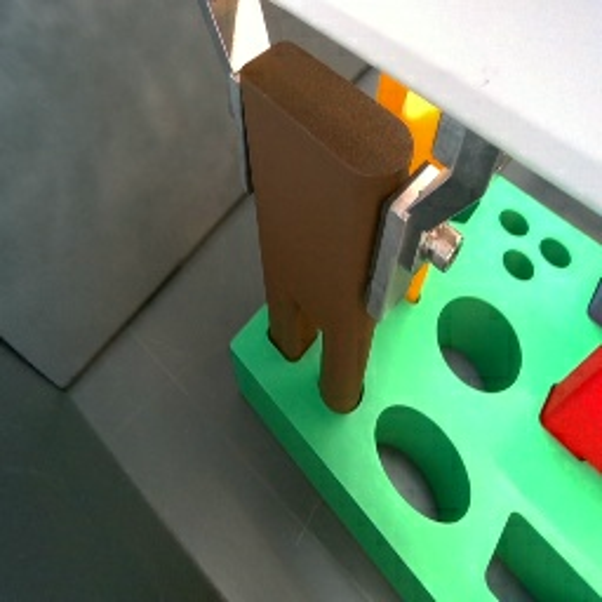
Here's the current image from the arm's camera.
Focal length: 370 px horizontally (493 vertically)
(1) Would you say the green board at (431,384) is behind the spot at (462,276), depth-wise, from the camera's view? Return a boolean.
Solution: false
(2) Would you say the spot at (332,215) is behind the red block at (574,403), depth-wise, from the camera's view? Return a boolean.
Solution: false
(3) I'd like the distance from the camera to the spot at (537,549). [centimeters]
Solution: 19.1
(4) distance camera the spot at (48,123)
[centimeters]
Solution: 25.2
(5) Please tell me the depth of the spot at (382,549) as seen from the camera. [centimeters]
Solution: 19.5
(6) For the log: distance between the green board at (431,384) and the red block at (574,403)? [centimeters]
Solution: 7.0
